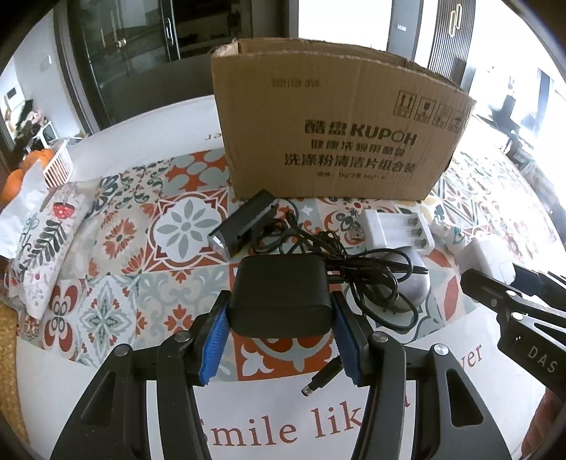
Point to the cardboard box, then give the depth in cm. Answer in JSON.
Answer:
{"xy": [335, 134], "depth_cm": 16.8}

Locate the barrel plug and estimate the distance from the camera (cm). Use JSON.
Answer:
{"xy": [320, 379], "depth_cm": 9.9}

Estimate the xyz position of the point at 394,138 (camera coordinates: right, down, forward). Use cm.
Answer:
(10.4, -9.3, 16.2)

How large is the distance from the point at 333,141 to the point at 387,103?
0.200 ft

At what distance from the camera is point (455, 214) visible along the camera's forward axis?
22.4 cm

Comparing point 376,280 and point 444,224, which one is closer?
point 376,280

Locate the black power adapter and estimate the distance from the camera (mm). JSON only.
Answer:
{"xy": [280, 294], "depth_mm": 99}

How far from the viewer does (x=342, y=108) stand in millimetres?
146

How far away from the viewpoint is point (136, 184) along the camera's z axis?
0.260m

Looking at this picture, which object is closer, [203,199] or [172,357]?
[172,357]

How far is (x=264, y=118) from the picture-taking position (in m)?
0.158

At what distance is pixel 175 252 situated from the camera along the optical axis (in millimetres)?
197

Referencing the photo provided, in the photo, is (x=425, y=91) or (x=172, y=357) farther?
(x=425, y=91)

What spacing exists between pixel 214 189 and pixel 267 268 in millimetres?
168

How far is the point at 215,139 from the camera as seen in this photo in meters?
0.312

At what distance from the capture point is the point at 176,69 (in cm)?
41.8

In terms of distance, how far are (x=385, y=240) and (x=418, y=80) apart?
0.148 m

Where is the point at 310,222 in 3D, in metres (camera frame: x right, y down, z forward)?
(0.030, -0.019, 0.216)

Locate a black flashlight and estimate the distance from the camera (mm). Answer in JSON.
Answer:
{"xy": [243, 226], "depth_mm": 181}

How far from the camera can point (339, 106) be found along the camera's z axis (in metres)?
0.145

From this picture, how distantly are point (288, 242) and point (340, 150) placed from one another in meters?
0.098
